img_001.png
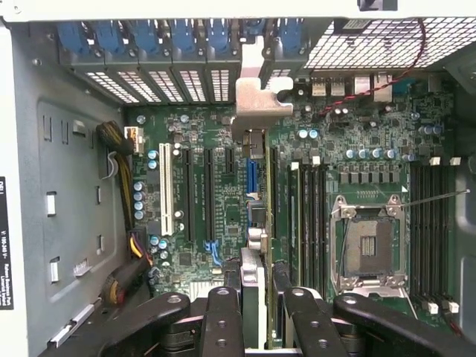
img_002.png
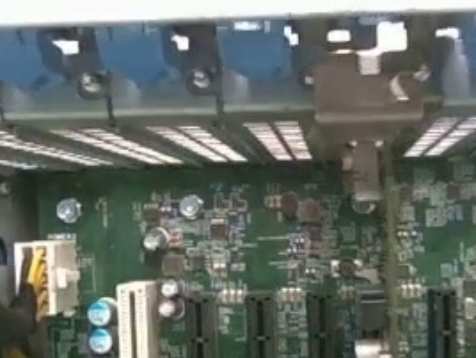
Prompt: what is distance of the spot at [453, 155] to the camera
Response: roughly 22.6 centimeters

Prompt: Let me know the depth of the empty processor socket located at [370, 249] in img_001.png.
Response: roughly 29.1 centimeters

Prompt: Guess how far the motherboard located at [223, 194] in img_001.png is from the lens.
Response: roughly 28.6 centimeters

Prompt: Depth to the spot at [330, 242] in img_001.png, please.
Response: roughly 28.9 centimeters

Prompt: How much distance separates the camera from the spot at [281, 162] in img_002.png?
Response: roughly 24.0 centimeters

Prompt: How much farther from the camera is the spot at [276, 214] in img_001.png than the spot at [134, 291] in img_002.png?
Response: 5.4 centimeters

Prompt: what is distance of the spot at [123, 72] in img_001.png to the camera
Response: roughly 19.0 centimeters

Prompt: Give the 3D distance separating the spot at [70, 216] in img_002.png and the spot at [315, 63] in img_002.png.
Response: roughly 14.1 centimeters

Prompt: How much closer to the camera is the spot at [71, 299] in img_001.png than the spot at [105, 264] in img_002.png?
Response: 6.4 centimeters

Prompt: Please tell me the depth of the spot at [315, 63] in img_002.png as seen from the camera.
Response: roughly 13.2 centimeters

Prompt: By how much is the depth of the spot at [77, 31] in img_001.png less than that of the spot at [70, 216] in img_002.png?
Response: 9.1 centimeters

